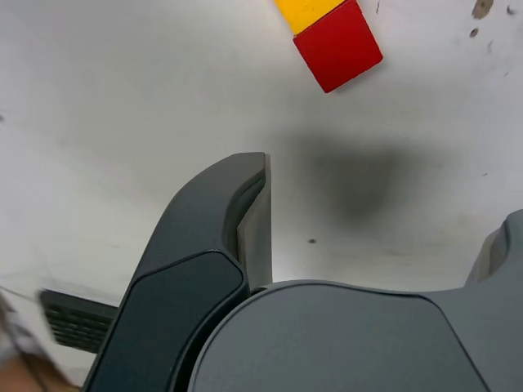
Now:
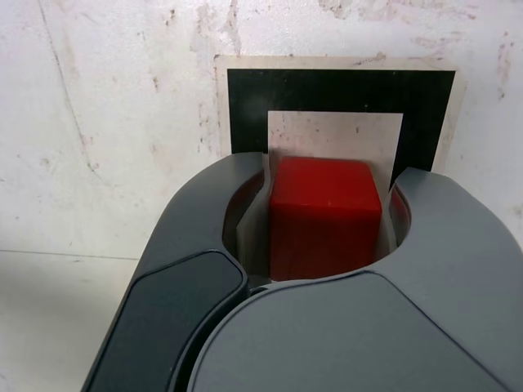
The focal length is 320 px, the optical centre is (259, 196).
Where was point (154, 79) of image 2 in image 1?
out of view
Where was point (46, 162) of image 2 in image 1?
out of view
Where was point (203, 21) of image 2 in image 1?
out of view
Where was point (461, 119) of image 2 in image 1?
out of view
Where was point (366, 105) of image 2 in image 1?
out of view
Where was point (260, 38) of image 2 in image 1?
out of view
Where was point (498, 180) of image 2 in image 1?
out of view
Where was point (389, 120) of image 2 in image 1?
out of view
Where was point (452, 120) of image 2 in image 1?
out of view
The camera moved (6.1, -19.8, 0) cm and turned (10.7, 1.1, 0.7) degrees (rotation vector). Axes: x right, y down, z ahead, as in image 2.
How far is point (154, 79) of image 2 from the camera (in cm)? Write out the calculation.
In image 1: out of view, so can't triangulate
Depth ≈ 14.5 cm
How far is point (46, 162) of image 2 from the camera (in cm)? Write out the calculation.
In image 1: out of view, so can't triangulate
Depth ≈ 17.0 cm
